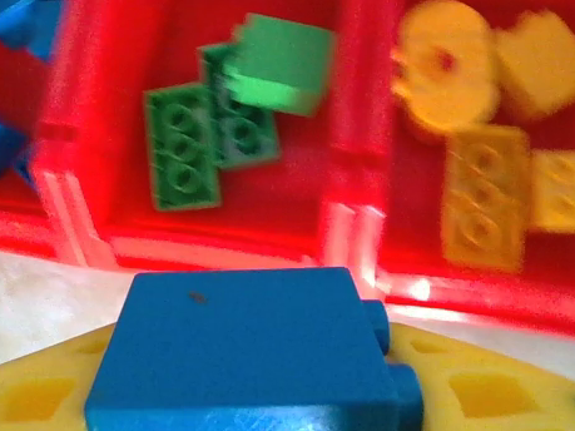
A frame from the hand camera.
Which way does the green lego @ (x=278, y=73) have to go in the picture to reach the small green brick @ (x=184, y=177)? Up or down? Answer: down
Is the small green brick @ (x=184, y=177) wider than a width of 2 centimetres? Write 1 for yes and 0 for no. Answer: 1
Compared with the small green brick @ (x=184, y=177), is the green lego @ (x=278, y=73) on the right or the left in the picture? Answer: right
